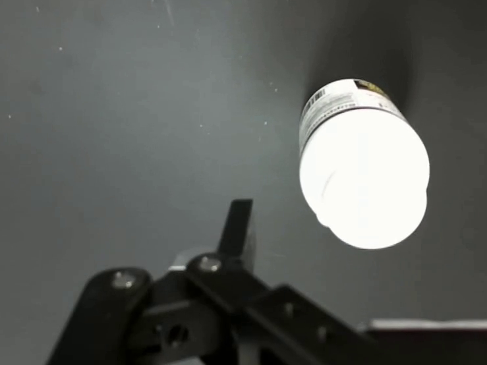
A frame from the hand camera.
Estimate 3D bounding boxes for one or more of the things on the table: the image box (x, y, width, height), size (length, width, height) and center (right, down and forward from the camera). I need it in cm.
1. white plastic bottle: [299, 79, 131, 170]; [5.1, 4.9, 10.0]; [5.2, -1.8, 22.7] cm

